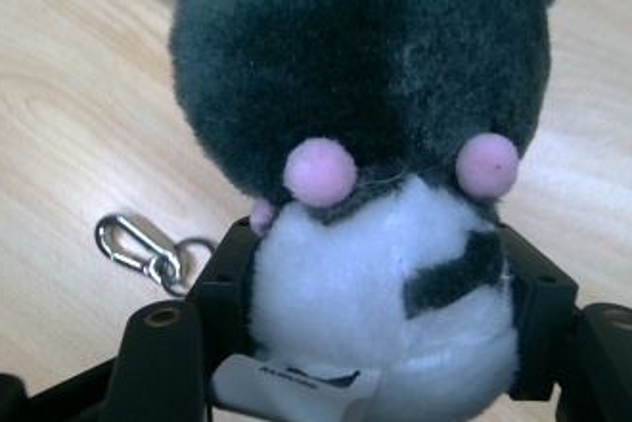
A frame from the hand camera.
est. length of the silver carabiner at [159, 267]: 2.0 in
